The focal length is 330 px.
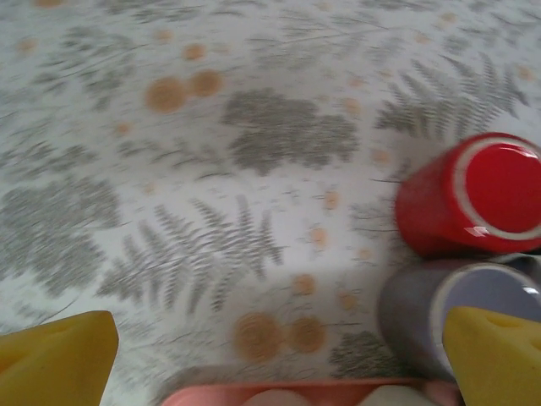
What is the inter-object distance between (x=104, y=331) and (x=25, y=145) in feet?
0.982

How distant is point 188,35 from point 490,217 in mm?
317

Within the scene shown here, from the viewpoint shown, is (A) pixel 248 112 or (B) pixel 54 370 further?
(A) pixel 248 112

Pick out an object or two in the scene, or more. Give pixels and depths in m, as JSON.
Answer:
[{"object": "red mug", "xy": [469, 199], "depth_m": 0.208}, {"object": "pink tray", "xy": [313, 393], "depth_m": 0.249}, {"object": "fern-patterned table", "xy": [254, 152], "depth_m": 0.306}, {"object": "purple mug", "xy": [423, 317], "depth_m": 0.198}]

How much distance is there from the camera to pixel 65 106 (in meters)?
0.316

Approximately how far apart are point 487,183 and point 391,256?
0.327 ft

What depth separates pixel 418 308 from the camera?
0.205 m

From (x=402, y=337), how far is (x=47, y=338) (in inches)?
8.47

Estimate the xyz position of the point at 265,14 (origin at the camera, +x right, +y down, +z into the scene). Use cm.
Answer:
(-0.9, -19.9, 34.4)

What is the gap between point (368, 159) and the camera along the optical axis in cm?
30.5

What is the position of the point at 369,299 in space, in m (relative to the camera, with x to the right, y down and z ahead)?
(0.081, 0.080, 0.275)

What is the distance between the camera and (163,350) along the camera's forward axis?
263 millimetres

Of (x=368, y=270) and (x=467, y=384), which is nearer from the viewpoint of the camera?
(x=467, y=384)

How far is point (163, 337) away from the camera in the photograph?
26.6 centimetres

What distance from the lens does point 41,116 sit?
12.32 inches

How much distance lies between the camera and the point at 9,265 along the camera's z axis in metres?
0.278

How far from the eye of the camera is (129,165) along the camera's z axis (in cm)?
30.2

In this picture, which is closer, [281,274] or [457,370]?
[457,370]
